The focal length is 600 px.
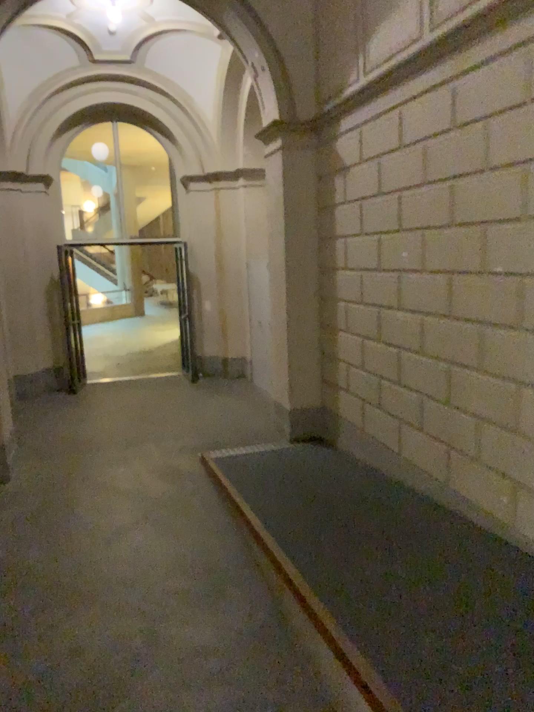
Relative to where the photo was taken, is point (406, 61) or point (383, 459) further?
point (383, 459)

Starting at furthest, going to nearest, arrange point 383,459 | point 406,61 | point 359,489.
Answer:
point 383,459 → point 359,489 → point 406,61

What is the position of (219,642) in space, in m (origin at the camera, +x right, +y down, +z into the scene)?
(-0.24, 1.44, 2.98)

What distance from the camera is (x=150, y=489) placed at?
4.91 meters

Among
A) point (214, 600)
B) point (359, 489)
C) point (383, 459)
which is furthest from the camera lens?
point (383, 459)

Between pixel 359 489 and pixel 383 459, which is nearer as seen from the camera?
pixel 359 489

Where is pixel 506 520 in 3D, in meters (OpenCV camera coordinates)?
(1.33, 0.93, 3.33)

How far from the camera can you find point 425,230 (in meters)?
3.90

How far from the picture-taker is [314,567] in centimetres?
315

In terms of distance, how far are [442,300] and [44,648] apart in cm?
298

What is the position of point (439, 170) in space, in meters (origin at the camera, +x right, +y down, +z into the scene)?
(1.05, -1.13, 3.67)

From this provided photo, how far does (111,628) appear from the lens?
10.3 feet

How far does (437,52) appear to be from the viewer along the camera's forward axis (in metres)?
3.60

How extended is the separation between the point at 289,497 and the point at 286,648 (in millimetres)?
1410

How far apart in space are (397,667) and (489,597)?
0.70 m

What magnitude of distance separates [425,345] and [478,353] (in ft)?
1.99

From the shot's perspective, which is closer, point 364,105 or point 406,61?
point 406,61

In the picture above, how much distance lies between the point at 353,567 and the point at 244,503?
3.65 feet

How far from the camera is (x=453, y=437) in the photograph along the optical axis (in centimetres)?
380

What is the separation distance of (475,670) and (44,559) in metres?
2.76

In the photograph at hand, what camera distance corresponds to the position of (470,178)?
3385 millimetres

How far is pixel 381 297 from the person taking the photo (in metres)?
4.65

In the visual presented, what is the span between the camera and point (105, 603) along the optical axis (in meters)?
3.35
